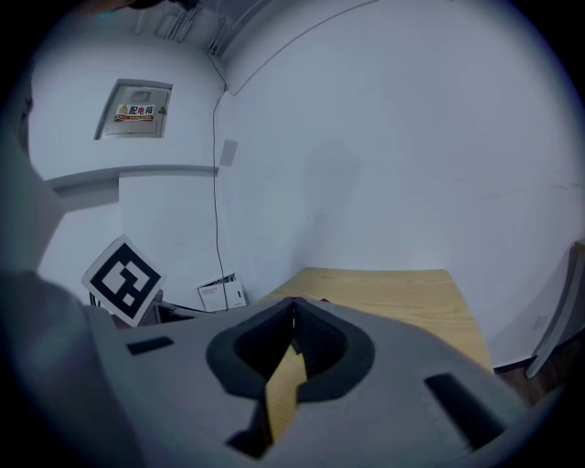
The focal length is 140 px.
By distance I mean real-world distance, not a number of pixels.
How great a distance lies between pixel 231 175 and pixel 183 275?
2.587 feet

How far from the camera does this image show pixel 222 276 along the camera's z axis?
0.91 metres

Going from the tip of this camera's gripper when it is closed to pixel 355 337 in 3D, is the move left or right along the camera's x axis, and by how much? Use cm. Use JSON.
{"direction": "right", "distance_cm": 3.7}

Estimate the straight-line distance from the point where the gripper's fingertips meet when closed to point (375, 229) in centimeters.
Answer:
48.0

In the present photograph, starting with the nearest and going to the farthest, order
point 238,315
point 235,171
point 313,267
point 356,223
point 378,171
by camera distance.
point 238,315 < point 378,171 < point 356,223 < point 313,267 < point 235,171

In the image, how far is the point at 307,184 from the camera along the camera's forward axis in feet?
1.99

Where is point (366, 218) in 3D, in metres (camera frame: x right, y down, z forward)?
(0.276, -0.046, 0.480)

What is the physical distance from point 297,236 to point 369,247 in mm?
345

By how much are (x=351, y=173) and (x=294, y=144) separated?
0.32 meters

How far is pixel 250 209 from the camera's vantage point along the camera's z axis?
896mm

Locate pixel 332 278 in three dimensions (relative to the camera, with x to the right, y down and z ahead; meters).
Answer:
(0.154, 0.187, 0.519)

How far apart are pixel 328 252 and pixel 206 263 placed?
2.639ft

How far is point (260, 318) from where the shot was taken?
7.2 centimetres

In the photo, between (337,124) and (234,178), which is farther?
(234,178)

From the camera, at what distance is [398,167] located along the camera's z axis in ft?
1.23

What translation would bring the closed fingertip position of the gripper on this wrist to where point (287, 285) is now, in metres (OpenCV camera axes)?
(-0.016, 0.167, 0.428)

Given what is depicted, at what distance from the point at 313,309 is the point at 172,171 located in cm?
109.9

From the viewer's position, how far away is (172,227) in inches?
27.39

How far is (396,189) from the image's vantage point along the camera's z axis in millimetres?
397

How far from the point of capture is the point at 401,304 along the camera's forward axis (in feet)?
0.90

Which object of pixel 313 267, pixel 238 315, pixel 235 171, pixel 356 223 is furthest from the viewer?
pixel 235 171

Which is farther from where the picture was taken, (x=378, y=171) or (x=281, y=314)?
(x=378, y=171)

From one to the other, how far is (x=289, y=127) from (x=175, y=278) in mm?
1088

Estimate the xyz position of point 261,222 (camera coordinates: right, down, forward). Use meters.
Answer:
(-0.197, -0.054, 0.849)

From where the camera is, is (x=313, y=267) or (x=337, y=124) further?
(x=313, y=267)

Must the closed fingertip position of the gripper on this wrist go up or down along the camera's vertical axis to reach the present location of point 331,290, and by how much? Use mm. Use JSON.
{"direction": "down", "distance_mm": 147}

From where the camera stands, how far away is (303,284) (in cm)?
51.4
